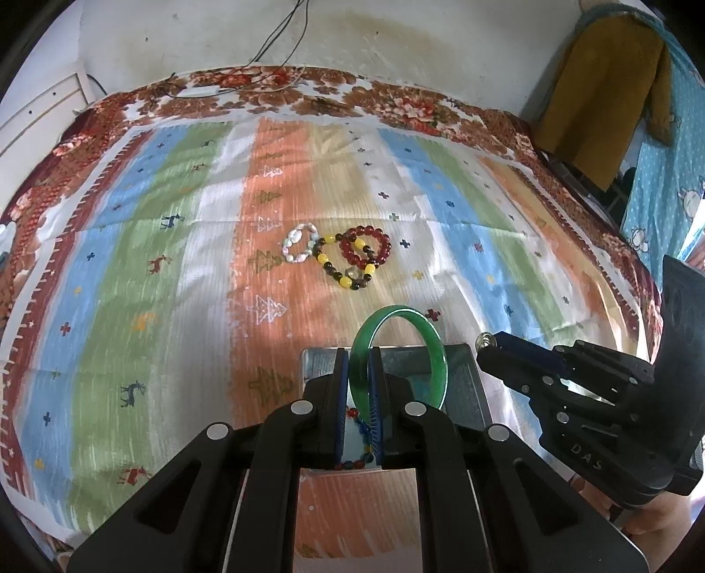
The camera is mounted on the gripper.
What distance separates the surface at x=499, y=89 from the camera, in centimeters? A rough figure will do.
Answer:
Estimated at 88 centimeters.
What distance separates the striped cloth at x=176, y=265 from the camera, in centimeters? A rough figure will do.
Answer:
Estimated at 27 centimeters.
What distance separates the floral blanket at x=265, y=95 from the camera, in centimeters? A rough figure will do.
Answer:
Estimated at 64 centimeters.
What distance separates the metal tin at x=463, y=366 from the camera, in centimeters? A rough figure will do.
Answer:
Estimated at 21 centimeters.
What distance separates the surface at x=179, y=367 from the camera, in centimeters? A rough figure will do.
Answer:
Estimated at 21 centimeters.
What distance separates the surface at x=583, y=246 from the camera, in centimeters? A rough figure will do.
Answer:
Estimated at 58 centimeters.
